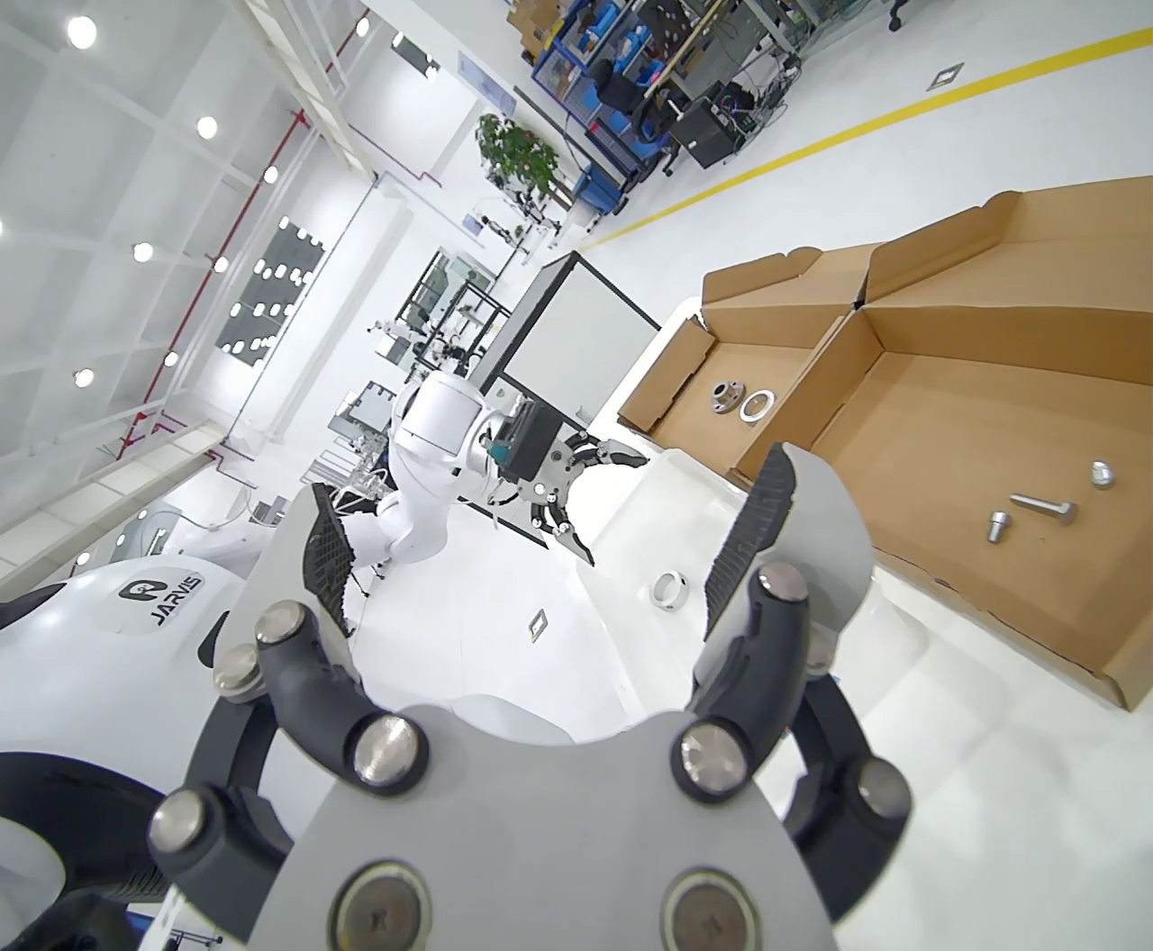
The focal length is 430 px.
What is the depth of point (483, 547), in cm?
336.6
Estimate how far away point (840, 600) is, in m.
0.079
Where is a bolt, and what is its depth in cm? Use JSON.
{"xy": [998, 520], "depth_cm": 29.1}
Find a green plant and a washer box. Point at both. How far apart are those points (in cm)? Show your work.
Green plant: at (514, 153), depth ≈ 489.4 cm
Washer box: at (767, 312), depth ≈ 57.8 cm
Difference across the image ≈ 350.8 cm
Depth difference = 489.4 − 57.8 = 431.6 cm
Total distance = √(difference across the image² + depth difference²) = √(350.8² + 431.6²) = 556.2 cm
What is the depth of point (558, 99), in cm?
427.4
